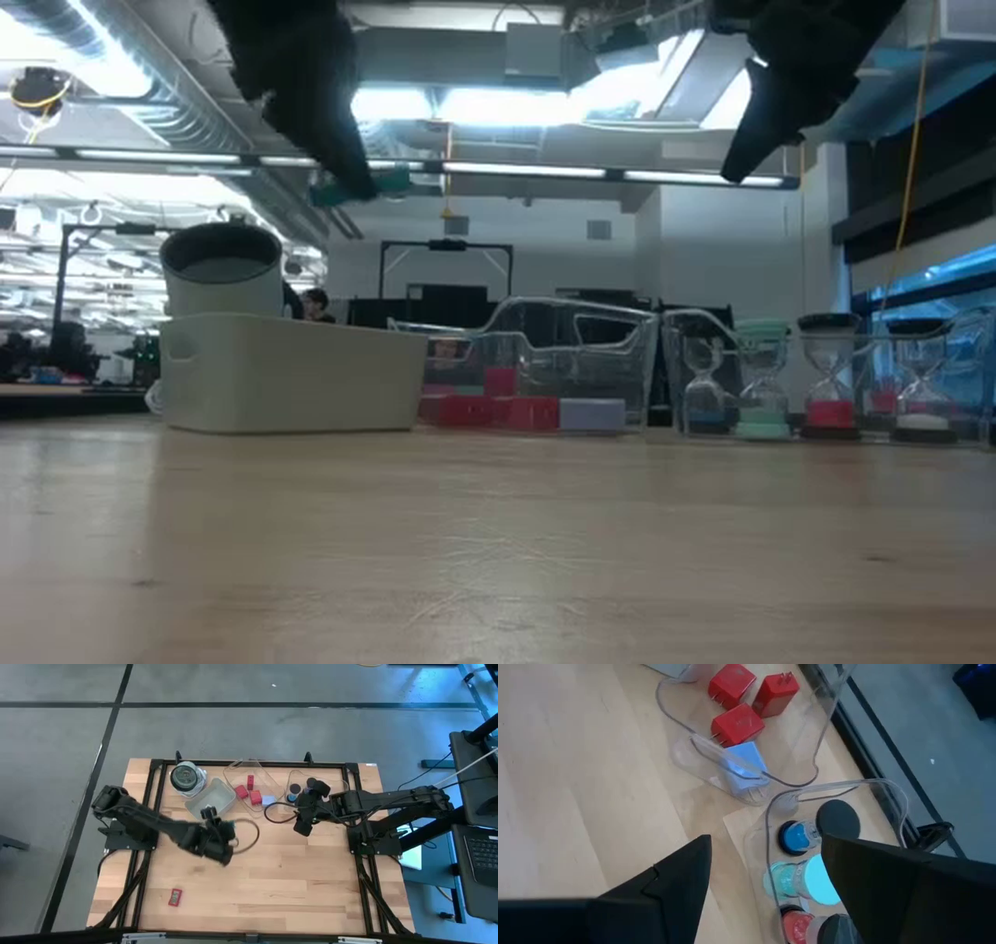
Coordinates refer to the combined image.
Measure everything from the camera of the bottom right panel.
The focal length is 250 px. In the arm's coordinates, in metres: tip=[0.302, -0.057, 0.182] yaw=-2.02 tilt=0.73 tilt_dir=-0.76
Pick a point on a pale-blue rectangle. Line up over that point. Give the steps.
Pale-blue rectangle: pixel (746, 760)
Where the gripper would land: (709, 873)
Gap right in the image ≈ 0.035 m
Gap up in the image ≈ 0.133 m
Image right, in the arm's axes = (cos(yaw), sin(yaw)) = (cos(-2.02), sin(-2.02)) = (-0.434, -0.901)
Image up, in the arm's axes = (-sin(yaw), cos(yaw)) = (0.901, -0.434)
Move = gap right * image right + gap up * image up = 0.035 * (-0.434, -0.901) + 0.133 * (0.901, -0.434) = (0.105, -0.089) m
Target = tip + move = (0.302, -0.057) + (0.105, -0.089) = (0.407, -0.146) m
Distance to move = sqrt(0.105^2 + (-0.089)^2) = 0.138 m
Lined up already (within 0.02 m)? 0.138 >= 0.02, so no
